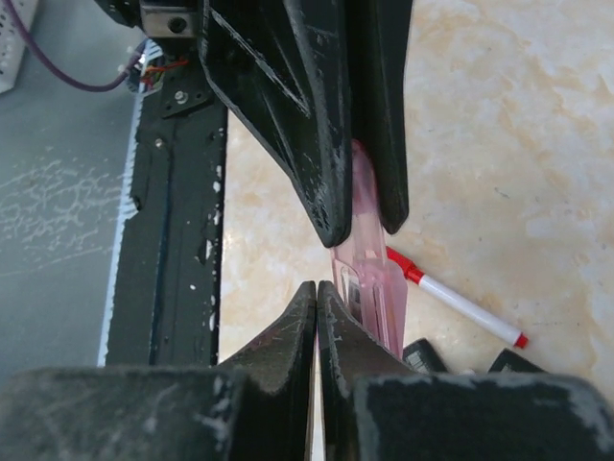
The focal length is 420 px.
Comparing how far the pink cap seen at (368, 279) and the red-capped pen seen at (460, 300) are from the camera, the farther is the red-capped pen.
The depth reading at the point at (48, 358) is 41.7 centimeters.
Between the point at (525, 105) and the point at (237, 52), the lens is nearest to the point at (237, 52).
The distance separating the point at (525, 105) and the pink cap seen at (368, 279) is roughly 23.2 centimeters.
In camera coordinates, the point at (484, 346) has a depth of 24.5 centimeters.
